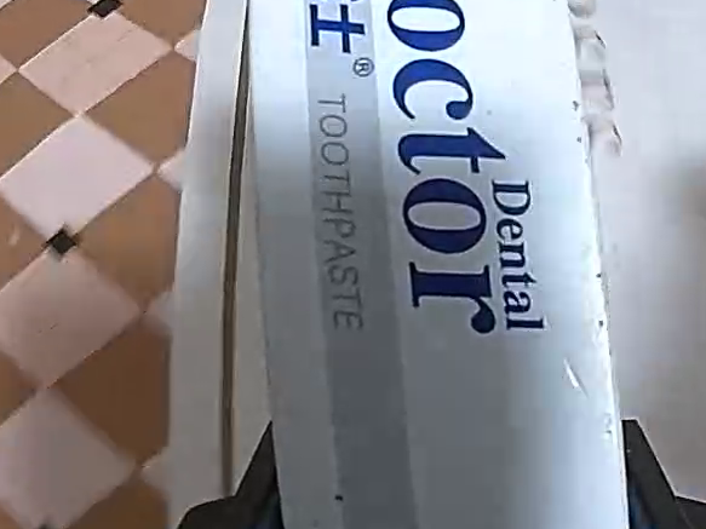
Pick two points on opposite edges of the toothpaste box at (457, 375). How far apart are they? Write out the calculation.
Physical size ≈ 4.4 cm
Opposite edges: (271, 395), (608, 359)
Apparent size = √((608 − 271)² + (395 − 359)²) = 339 px
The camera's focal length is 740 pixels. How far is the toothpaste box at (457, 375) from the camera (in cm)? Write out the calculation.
Distance = focal length × physical size ÷ apparent size = 740 × 4.4 ÷ 339 = 9.6 cm
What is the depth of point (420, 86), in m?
0.096
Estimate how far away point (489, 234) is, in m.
0.095
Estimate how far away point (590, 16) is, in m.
0.334
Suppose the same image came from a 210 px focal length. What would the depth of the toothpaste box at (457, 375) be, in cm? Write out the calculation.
Distance = focal length × physical size ÷ apparent size = 210 × 4.4 ÷ 339 = 2.7 cm
